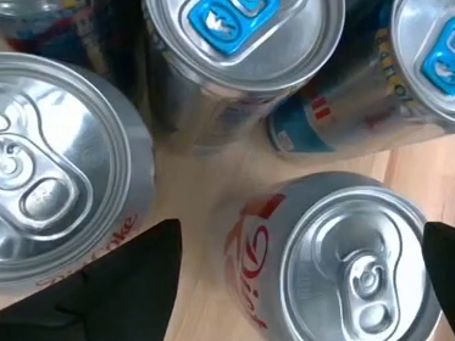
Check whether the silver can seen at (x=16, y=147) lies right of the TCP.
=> nope
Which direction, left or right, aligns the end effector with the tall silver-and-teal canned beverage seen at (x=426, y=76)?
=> right
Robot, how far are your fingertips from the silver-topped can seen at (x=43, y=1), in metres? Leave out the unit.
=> 0.087
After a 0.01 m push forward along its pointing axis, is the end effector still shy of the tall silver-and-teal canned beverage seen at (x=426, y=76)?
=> yep
